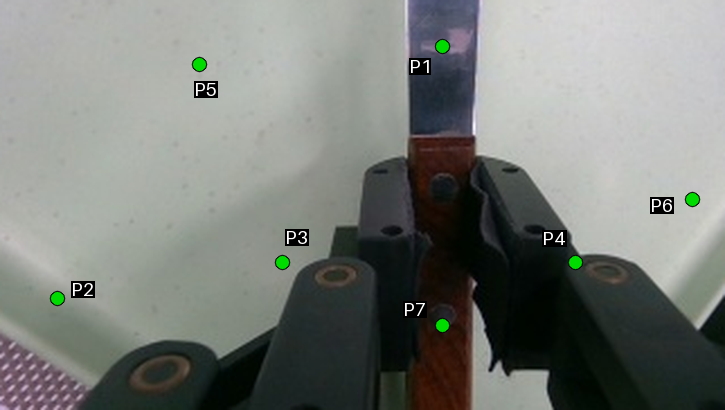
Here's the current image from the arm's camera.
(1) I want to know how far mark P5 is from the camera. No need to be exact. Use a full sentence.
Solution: From where the picture was taken, mark P5 is about 11 centimetres away.
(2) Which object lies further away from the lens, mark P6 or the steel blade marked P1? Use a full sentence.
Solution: Of mark P6 and the steel blade marked P1, the camera is farther from mark P6.
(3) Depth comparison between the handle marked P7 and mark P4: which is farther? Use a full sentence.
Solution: Between mark P4 and the handle marked P7, the one that lies farther from the camera is the handle marked P7.
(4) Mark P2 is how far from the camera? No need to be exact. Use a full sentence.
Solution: Relative to the camera, mark P2 sits at a depth of 10 centimetres.
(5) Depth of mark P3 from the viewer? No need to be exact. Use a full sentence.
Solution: From where the picture was taken, mark P3 is about 11 centimetres away.
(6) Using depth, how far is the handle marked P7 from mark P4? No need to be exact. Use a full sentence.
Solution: The straight-line distance between the handle marked P7 and mark P4 is 3 centimetres.
